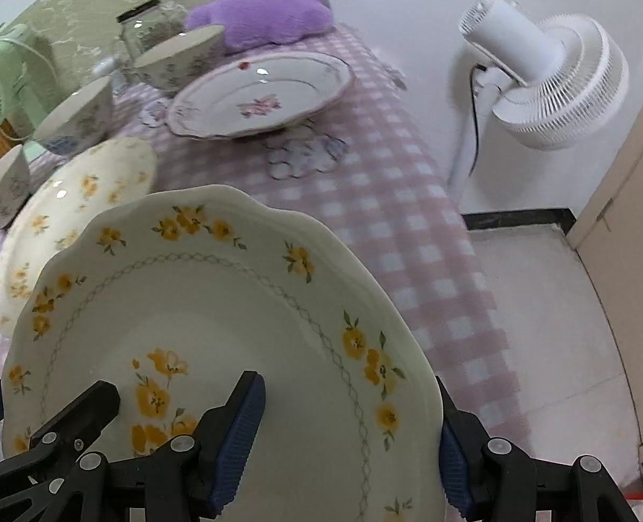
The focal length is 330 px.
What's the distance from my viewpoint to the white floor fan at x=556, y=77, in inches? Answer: Looks like 13.4 in.
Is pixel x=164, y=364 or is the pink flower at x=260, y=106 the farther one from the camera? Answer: My answer is the pink flower at x=260, y=106.
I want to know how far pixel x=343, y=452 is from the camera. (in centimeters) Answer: It's 10.1 cm away.
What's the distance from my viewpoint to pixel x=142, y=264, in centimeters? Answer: Around 13.7 cm.
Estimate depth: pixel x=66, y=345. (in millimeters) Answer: 127 mm.
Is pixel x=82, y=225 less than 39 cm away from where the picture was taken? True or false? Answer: True.
